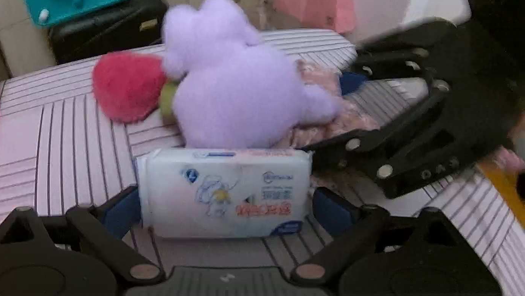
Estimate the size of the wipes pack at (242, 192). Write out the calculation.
Real size: about 8.1 cm
Endpoints: (138, 192), (308, 192)
Apparent size = 308 - 138 = 170 px
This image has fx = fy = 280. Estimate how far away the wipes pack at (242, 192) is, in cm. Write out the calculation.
Depth = focal length * real size / apparent size = 280 * 8.1 / 170 = 13.3 cm
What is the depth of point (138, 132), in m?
0.196
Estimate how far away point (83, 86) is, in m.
0.230
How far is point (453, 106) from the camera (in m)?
0.106
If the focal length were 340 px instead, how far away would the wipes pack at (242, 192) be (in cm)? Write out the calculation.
Depth = focal length * real size / apparent size = 340 * 8.1 / 170 = 16.2 cm
